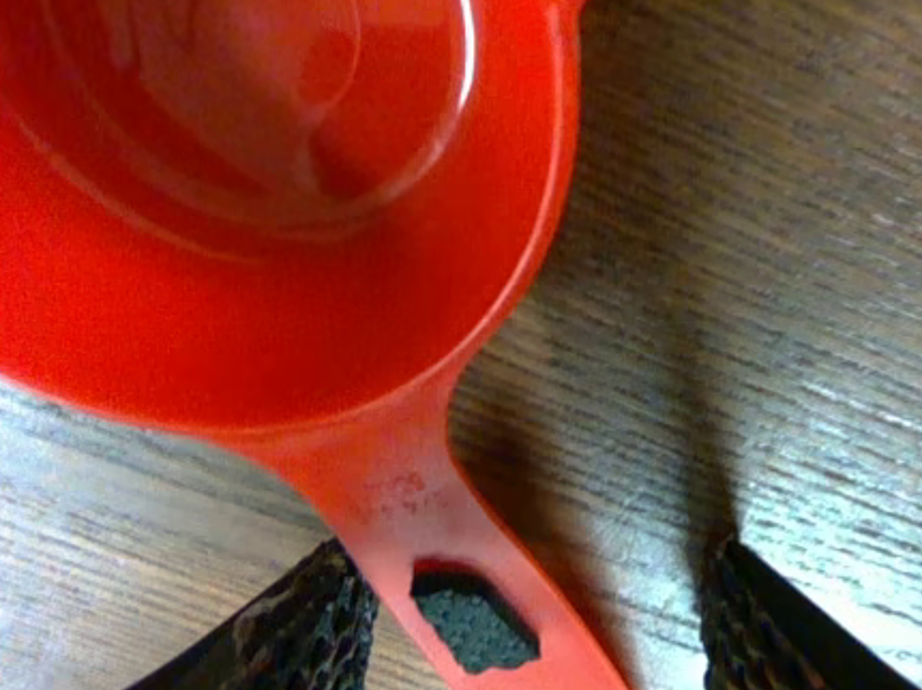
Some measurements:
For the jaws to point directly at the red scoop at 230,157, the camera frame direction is up.
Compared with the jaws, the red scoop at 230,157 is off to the left.
